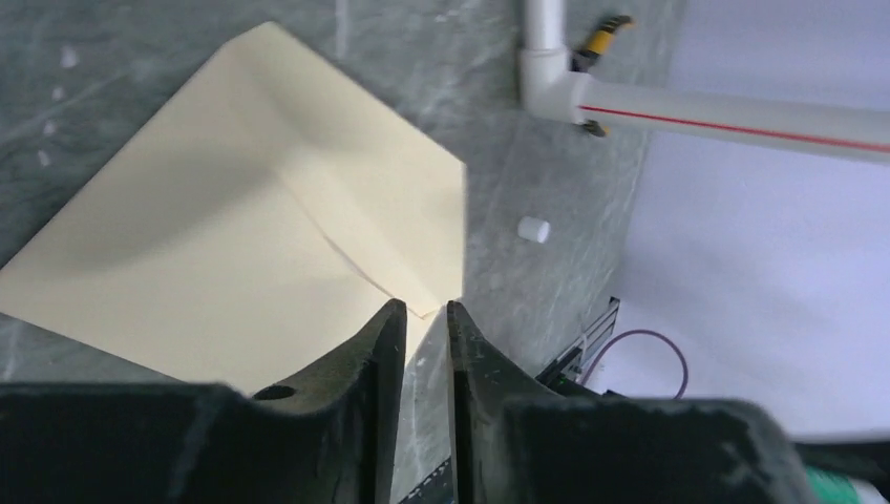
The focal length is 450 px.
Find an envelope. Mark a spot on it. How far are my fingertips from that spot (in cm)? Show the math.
Where the fingertips would meet: pixel (425, 308), depth ≈ 14.9 cm
Envelope: pixel (267, 217), depth ≈ 19.6 cm
Forward = object depth - fingertip depth = 19.6 - 14.9 = 4.7 cm
Right of the fingertips ≈ -7.1 cm
Down from the fingertips ≈ -3.3 cm
Straight-line distance = sqrt(forward^2 + right^2 + down^2) = sqrt(4.7^2 + (-7.1)^2 + (-3.3)^2) = 9.1 cm
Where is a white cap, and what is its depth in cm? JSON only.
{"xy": [532, 230], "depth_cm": 39.4}
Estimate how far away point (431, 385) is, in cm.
36.0
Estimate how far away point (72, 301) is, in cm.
14.8
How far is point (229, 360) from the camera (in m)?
0.203
